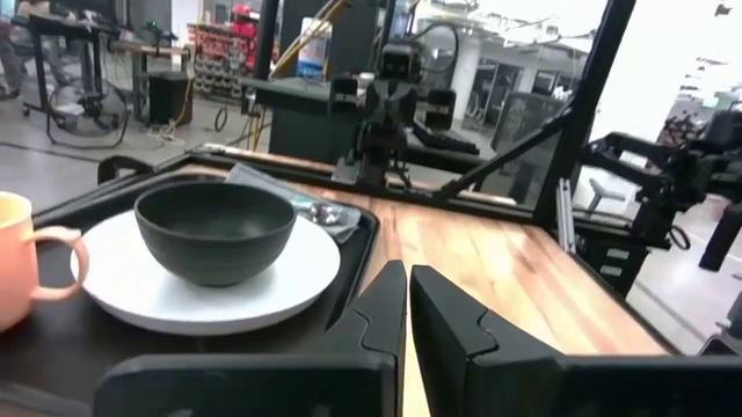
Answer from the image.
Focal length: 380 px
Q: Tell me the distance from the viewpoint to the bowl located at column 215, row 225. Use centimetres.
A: Approx. 46.2 cm.
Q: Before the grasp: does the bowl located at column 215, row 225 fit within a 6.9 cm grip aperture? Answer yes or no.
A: No.
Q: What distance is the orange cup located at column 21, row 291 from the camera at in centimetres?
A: Approx. 28.9 cm.
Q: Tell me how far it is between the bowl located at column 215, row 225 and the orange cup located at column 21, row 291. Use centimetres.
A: Approx. 19.6 cm.
